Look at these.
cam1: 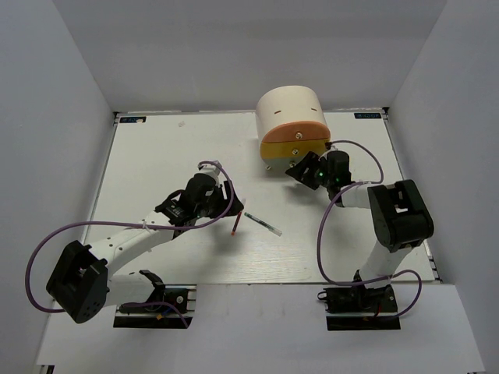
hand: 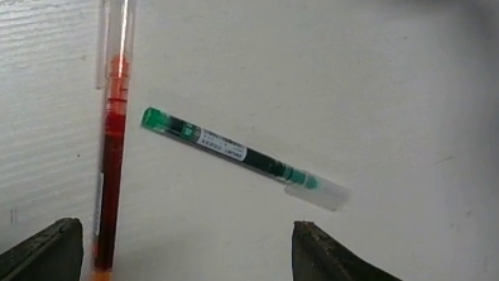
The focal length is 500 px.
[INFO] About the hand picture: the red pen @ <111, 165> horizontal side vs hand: left
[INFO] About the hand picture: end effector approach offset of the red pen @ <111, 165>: 6.9cm
